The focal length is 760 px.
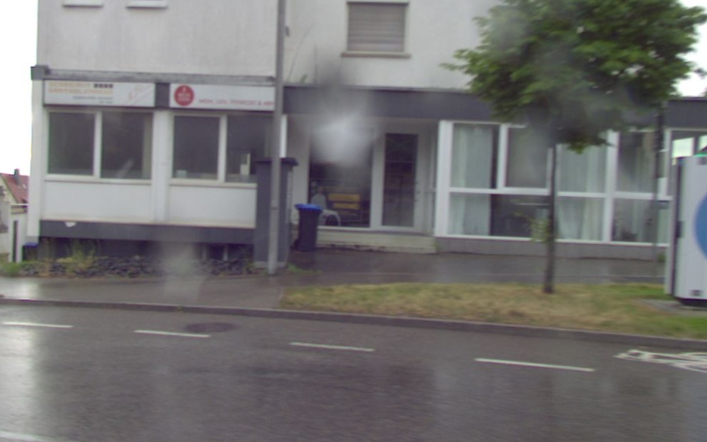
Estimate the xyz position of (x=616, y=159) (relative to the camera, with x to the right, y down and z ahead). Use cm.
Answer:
(540, -125, 1664)

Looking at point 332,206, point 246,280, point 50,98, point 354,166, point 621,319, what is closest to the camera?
point 621,319

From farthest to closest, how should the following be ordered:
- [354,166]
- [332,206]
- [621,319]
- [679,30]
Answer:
1. [354,166]
2. [332,206]
3. [679,30]
4. [621,319]

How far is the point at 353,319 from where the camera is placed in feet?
31.5

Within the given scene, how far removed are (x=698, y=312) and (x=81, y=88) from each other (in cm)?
1217

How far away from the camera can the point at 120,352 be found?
15.8 m

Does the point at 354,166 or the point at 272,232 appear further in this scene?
the point at 354,166

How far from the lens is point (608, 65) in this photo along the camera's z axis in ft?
30.5

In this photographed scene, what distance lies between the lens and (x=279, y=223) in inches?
530

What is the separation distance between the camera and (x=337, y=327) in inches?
370

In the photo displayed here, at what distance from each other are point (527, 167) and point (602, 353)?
1371 cm

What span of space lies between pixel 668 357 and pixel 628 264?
30.5 feet

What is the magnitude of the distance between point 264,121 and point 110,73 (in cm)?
357

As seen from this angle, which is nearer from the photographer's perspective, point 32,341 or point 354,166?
point 32,341

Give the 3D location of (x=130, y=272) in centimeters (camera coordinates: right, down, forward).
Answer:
(-409, 92, 1348)

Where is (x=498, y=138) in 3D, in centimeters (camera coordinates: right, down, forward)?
(298, -168, 1634)

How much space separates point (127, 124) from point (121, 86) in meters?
0.81

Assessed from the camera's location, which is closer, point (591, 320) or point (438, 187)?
point (591, 320)

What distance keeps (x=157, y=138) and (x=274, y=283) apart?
5.53 meters

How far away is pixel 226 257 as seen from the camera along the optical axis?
16.5 m

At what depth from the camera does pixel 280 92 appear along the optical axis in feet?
43.1

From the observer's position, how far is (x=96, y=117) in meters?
15.8

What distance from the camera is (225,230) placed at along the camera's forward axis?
15997mm
